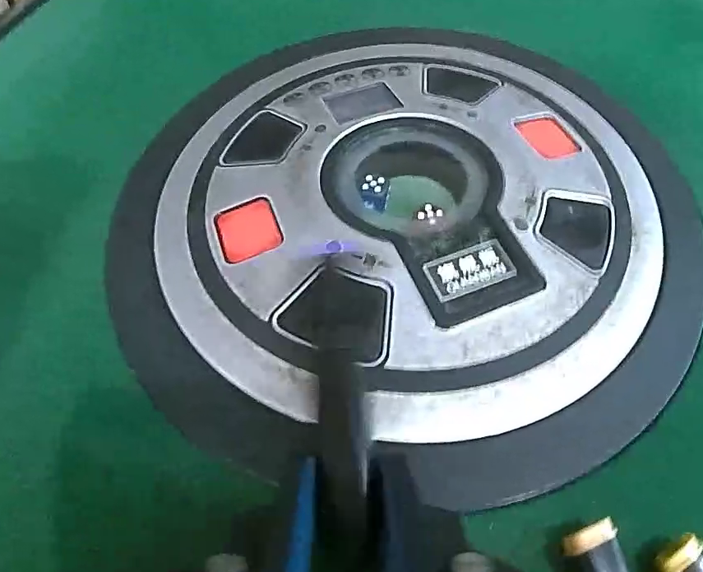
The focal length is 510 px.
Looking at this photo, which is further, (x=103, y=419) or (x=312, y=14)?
(x=312, y=14)

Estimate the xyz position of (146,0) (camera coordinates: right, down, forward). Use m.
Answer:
(-0.153, -0.221, 0.321)

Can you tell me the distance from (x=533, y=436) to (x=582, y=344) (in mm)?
35

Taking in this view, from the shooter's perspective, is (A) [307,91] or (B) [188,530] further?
(A) [307,91]

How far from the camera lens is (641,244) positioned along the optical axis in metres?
0.166

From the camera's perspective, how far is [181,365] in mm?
153

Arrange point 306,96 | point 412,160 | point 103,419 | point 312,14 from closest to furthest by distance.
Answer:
point 103,419 < point 412,160 < point 306,96 < point 312,14

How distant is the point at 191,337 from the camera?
0.515 feet

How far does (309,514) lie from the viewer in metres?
0.096

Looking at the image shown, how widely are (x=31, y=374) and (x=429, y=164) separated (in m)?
0.168

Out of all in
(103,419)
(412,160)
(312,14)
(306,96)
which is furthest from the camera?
(312,14)

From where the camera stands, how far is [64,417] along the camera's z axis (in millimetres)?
145

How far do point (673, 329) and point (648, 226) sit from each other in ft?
0.145

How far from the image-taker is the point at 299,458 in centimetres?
11.4

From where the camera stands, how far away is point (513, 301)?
156 mm

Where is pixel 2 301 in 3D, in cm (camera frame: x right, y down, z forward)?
(-14.4, 0.3, 17.4)

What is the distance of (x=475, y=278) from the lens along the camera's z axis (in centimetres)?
16.2

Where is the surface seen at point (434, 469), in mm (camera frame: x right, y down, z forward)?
(23, 49, 130)

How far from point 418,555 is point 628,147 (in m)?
0.193

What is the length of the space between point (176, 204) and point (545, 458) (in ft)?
0.522

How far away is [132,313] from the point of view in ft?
0.540

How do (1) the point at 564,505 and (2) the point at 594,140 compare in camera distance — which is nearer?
(1) the point at 564,505

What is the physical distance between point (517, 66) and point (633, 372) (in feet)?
0.533
